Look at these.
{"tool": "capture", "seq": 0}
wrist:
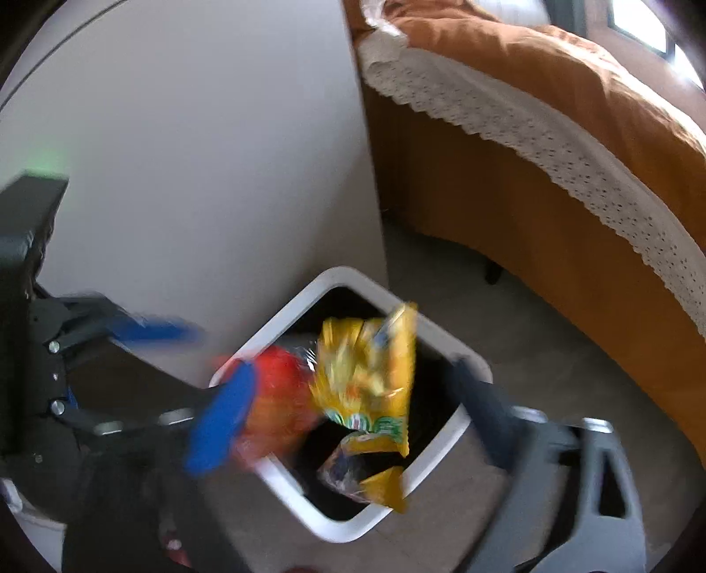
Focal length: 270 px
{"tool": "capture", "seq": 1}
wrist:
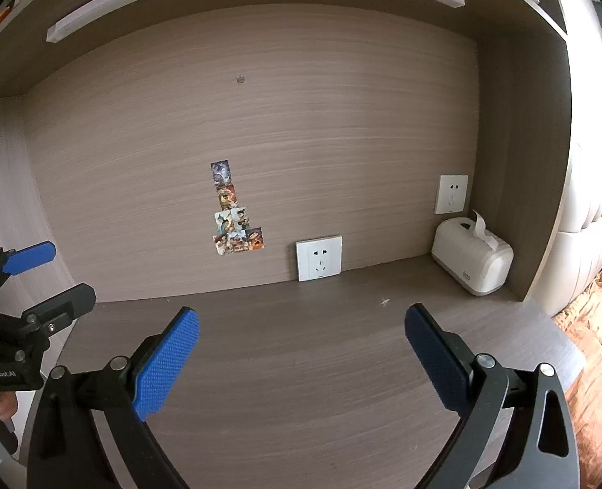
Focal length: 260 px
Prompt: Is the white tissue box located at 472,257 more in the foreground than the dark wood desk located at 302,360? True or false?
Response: False

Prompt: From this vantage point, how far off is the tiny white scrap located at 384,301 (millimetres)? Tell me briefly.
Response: It's 416 millimetres away.

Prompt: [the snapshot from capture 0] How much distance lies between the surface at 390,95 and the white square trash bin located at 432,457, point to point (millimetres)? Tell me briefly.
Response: It's about 399 millimetres.

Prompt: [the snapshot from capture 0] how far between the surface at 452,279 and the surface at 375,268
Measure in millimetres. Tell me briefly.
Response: 267 millimetres

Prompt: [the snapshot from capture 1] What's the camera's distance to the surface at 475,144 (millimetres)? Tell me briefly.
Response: 413 millimetres.

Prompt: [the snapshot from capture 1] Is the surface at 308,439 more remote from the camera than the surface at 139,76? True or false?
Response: False

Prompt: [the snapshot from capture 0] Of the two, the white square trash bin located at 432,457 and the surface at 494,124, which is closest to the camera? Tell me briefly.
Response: Closer: the white square trash bin located at 432,457

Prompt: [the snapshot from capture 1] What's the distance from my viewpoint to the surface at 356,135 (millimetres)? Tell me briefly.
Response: I'd estimate 376 millimetres.

